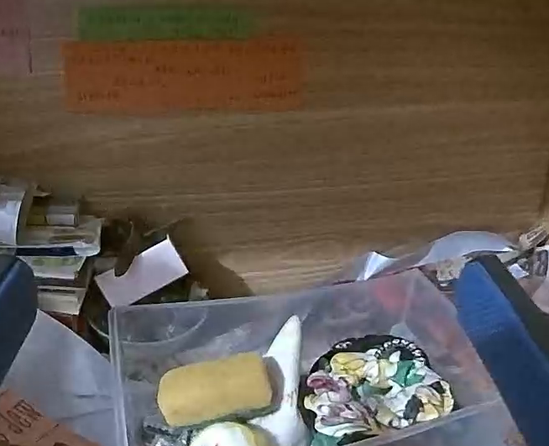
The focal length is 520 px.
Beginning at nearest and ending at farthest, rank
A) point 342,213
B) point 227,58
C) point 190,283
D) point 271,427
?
point 271,427
point 227,58
point 190,283
point 342,213

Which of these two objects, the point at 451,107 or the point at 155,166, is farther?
the point at 451,107

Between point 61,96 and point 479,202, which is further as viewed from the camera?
point 479,202

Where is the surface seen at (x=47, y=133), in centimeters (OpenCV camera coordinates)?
(-19.4, -7.1, 40.6)

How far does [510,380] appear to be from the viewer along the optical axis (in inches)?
3.52

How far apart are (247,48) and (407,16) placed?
0.15 m

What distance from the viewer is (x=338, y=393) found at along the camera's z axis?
311 mm

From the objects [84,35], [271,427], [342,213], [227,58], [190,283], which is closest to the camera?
[271,427]

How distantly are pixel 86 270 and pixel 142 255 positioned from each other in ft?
0.16

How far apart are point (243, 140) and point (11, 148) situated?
20.7cm

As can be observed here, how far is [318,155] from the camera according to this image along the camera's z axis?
0.48 meters

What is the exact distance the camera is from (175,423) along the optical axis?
281 mm

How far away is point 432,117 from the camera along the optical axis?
48.9cm

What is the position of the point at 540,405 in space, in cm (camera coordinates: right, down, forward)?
(4.6, 3.4, 7.8)

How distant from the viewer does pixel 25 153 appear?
0.41m

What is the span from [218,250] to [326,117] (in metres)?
0.16

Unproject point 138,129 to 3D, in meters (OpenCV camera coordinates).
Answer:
(-0.116, -0.078, 0.425)

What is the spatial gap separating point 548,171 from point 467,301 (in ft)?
1.74

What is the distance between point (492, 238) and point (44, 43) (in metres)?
0.51

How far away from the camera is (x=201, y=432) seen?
28.0 cm

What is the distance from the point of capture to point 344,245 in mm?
529

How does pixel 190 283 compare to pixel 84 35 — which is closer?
pixel 84 35

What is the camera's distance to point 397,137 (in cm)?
48.9
